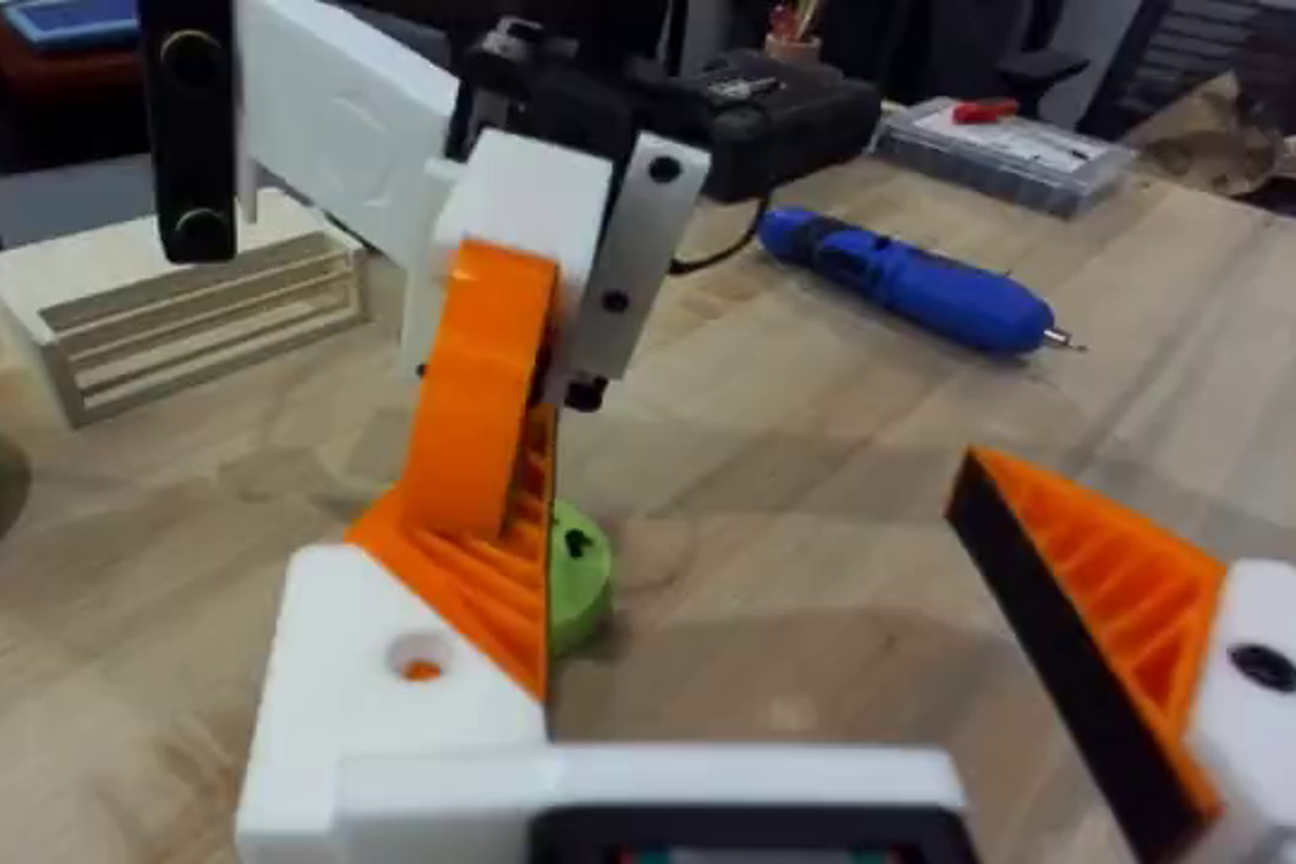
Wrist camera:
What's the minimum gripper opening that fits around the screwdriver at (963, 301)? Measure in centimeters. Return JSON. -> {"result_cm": 4.4}
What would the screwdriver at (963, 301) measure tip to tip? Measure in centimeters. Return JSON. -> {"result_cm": 21.6}
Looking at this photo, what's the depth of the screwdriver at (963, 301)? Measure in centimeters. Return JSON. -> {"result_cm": 54.5}
